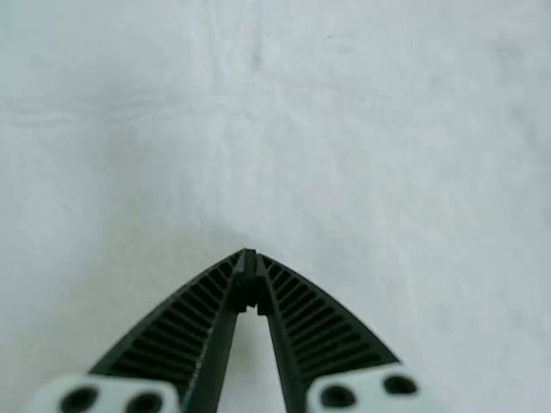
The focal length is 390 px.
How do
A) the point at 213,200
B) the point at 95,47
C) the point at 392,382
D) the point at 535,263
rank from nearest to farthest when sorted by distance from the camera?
the point at 392,382, the point at 535,263, the point at 213,200, the point at 95,47

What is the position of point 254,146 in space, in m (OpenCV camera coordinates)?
(-0.009, -0.024, 0.159)

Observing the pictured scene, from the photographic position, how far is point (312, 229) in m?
0.15

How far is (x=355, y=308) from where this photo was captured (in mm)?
139

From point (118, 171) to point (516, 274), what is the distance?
0.524 feet

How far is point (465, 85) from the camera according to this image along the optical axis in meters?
0.14

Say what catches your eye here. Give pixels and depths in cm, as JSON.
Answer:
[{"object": "tabletop", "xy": [344, 130], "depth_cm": 15.2}]

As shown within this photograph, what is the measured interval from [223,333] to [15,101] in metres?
0.17

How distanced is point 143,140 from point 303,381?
0.13m

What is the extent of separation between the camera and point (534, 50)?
0.14 m

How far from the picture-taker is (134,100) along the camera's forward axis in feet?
0.58

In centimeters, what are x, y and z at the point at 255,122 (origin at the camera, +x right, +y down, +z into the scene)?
(-0.9, -3.4, 16.1)

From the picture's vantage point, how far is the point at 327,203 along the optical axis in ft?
0.49

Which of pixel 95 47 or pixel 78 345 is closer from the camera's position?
pixel 78 345

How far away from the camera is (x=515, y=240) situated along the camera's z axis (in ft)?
0.43

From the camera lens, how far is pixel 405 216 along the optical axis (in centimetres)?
14.1

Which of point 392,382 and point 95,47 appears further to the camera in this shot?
point 95,47

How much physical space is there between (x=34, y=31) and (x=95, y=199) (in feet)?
0.33
